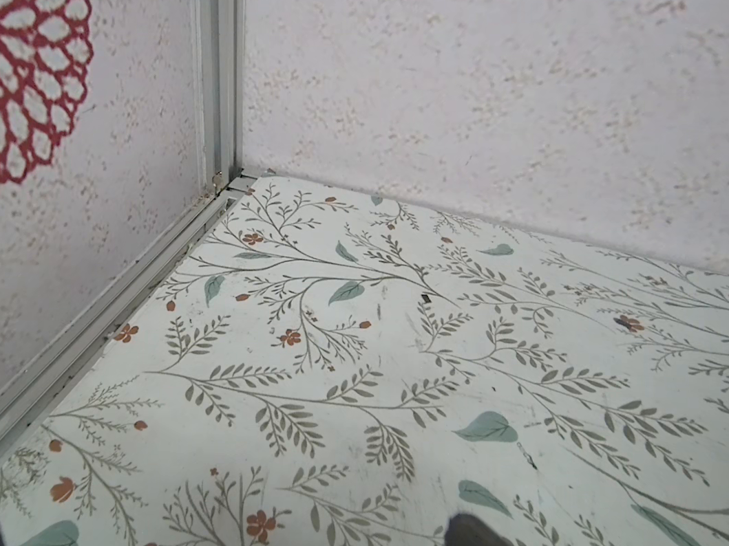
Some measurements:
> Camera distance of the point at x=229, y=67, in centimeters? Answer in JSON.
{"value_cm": 43}
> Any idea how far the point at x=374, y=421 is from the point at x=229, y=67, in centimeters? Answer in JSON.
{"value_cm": 34}
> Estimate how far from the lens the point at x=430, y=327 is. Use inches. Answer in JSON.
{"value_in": 13}
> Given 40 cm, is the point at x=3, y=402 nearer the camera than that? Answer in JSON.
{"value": true}
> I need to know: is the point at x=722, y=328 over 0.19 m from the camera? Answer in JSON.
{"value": true}
